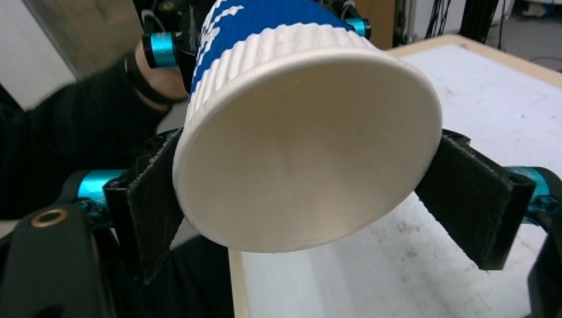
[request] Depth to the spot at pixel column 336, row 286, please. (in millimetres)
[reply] ~267 millimetres
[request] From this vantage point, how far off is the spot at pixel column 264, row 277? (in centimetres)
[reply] ~28.8 centimetres
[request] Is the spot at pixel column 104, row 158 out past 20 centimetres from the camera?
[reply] yep
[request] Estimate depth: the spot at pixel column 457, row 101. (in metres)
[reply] ~0.460 metres
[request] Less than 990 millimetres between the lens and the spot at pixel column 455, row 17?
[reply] nope
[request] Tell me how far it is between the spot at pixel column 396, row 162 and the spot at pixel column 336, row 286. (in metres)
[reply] ~0.215 metres
